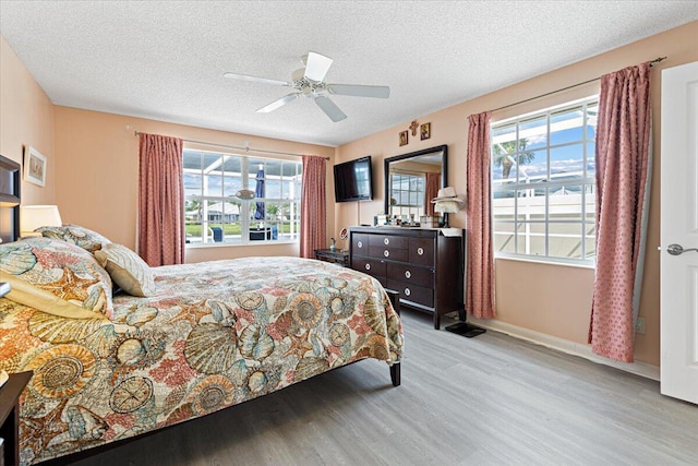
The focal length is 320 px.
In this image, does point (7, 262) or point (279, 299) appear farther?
point (279, 299)

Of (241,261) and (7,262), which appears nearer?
(7,262)

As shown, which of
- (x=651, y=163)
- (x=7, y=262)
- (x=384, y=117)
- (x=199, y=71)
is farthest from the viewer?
(x=384, y=117)

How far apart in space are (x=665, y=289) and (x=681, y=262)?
198 mm

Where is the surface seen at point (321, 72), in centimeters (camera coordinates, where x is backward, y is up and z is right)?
(-240, 119, -21)

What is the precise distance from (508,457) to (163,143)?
15.6ft

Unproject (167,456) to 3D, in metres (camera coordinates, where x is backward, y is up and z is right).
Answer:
(-1.60, -1.11, -0.90)

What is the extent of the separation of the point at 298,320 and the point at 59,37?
2.73 metres

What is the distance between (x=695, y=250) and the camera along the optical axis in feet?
6.66

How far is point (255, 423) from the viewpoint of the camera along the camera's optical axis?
1876 mm

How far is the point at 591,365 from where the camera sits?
8.56ft

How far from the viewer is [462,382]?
2.34 meters

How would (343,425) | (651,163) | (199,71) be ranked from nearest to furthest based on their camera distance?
(343,425), (651,163), (199,71)

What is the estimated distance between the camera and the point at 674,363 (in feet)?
6.88

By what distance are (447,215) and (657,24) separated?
2.26 metres

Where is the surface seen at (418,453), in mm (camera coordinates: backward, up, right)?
(-1624, -1106, 348)

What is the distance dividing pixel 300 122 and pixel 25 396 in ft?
12.8

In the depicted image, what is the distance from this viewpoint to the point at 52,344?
4.14 ft

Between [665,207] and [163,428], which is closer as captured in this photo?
[163,428]

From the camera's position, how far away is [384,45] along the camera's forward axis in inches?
98.4

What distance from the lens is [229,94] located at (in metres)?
3.42

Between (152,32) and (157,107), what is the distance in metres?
1.72

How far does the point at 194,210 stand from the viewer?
469cm
